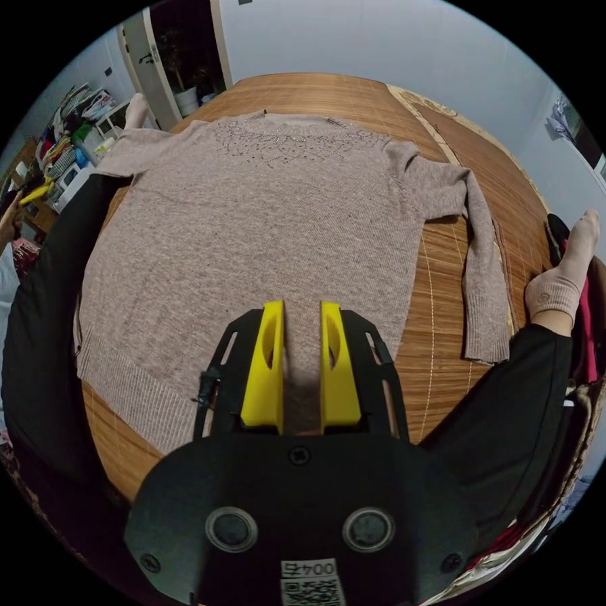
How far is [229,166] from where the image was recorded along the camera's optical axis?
23.3 cm

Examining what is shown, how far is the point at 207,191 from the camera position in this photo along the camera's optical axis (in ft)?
0.71

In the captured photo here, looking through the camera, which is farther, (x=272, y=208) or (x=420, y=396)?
(x=272, y=208)

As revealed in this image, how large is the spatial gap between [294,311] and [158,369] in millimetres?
152

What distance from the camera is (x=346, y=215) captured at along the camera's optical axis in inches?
7.76

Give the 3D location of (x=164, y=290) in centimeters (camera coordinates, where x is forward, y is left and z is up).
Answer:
(17.6, 15.2, 1.6)

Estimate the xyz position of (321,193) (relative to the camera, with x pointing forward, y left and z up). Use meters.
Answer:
(0.208, -0.023, 0.131)

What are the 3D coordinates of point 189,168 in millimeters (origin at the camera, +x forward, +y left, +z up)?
(239, 188, 225)

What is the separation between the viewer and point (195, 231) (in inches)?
7.71

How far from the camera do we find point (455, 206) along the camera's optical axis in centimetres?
19.8

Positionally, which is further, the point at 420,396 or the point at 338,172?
the point at 338,172

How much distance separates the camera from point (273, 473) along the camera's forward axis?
39 mm

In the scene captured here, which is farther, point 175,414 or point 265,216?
point 265,216

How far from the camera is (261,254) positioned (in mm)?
184

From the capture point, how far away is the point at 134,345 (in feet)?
0.52

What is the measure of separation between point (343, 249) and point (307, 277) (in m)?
0.05

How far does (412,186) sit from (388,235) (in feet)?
0.37

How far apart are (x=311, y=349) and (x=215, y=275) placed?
4.65 inches

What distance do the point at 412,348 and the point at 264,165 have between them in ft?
0.96

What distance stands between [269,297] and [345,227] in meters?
0.11

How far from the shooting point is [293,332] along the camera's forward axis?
0.530 feet
